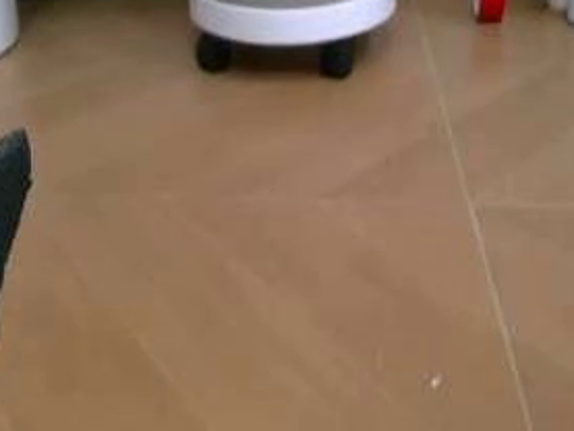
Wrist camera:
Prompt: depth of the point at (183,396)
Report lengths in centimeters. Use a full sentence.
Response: From the lens, the point at (183,396) is about 62.9 cm away.

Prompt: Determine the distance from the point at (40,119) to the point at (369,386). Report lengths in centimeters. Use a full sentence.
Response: In the real scene, the point at (40,119) and the point at (369,386) are separated by 70.8 cm, point to point.

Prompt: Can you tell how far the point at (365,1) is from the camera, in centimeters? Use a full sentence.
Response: The distance between the lens and the point at (365,1) is 114.5 cm.

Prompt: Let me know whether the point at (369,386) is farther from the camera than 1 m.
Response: No

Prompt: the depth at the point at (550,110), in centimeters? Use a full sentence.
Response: Relative to the camera, the point at (550,110) sits at a depth of 105.2 cm.

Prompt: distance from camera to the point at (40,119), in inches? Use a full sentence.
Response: The distance from the camera to the point at (40,119) is 42.9 in.

